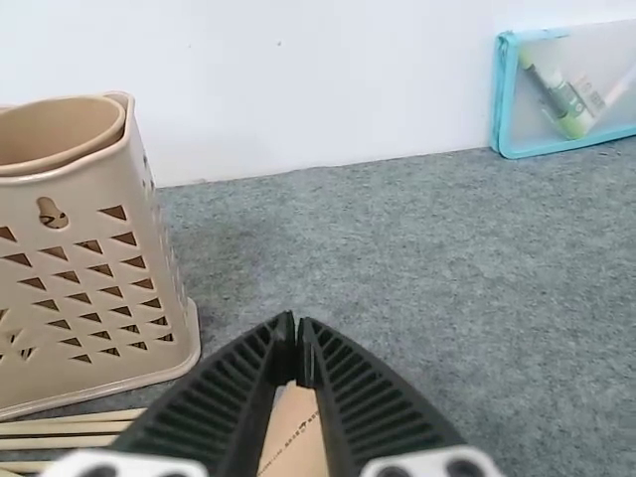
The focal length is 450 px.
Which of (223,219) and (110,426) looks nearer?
(110,426)

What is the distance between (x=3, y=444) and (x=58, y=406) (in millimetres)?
34

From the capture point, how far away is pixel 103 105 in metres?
0.243

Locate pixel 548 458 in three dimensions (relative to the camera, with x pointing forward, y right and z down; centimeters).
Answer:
(24.2, 11.9, 11.8)

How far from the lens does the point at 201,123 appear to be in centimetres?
45.8

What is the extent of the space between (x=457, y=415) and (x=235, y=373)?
206 millimetres

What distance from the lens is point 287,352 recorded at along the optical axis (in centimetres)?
12.1

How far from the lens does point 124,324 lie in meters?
0.269

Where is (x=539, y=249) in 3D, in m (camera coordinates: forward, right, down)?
(0.375, 0.177, 0.009)

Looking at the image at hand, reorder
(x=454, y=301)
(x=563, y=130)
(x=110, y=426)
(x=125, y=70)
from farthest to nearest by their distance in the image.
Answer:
1. (x=563, y=130)
2. (x=125, y=70)
3. (x=454, y=301)
4. (x=110, y=426)

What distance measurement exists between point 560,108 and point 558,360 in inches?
12.87

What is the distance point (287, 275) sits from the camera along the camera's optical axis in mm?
361

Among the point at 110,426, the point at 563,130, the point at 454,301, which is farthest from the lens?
the point at 563,130

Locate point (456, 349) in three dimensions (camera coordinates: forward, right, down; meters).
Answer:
(0.300, 0.087, 0.073)

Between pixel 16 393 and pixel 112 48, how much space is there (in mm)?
294

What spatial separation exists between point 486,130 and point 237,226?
1.009ft

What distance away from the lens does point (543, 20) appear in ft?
1.488

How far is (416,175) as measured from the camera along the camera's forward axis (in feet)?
1.558

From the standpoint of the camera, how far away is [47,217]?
215 millimetres

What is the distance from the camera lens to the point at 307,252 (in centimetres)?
38.3

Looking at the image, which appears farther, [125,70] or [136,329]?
[125,70]

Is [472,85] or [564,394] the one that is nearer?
[564,394]

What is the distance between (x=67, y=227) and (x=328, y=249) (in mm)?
211
